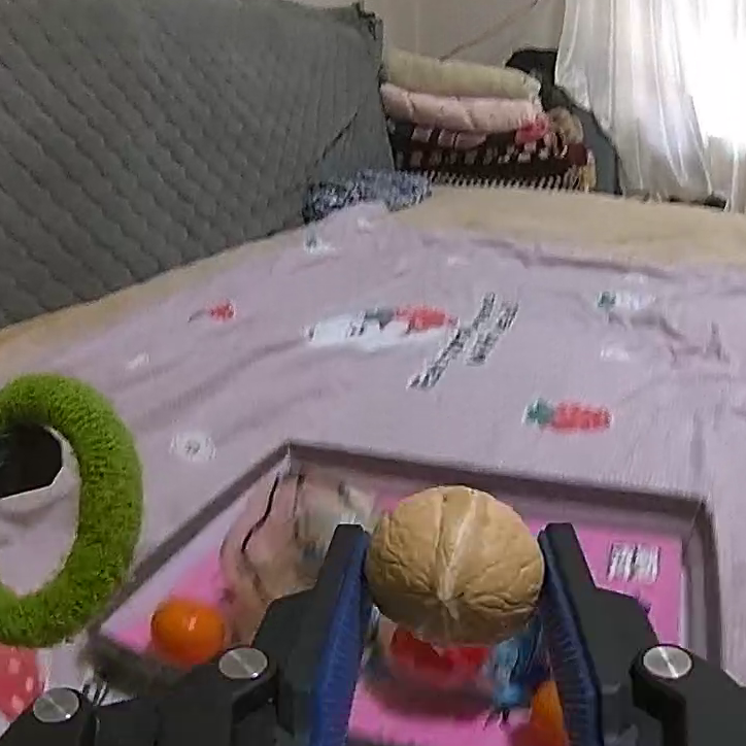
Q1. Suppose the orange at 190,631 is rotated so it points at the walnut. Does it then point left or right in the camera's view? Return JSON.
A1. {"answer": "right"}

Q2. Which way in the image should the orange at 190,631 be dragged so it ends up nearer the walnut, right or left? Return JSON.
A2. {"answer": "right"}

